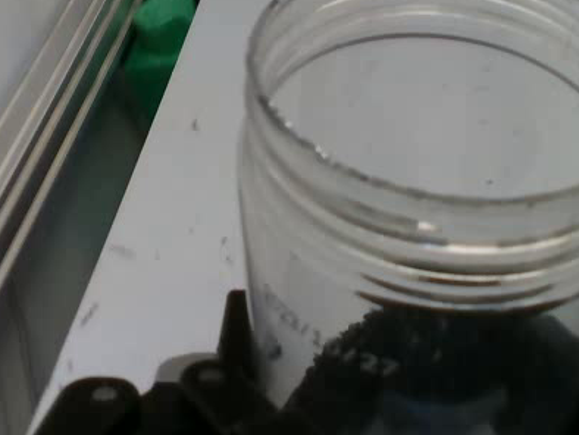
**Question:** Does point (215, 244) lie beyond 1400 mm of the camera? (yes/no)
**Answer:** No

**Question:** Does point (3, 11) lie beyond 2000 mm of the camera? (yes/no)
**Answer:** No

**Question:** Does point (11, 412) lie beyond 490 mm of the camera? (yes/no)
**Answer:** Yes

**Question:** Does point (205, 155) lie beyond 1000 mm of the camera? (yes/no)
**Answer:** No

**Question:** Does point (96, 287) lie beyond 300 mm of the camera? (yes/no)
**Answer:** Yes

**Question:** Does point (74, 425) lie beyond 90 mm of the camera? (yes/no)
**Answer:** Yes

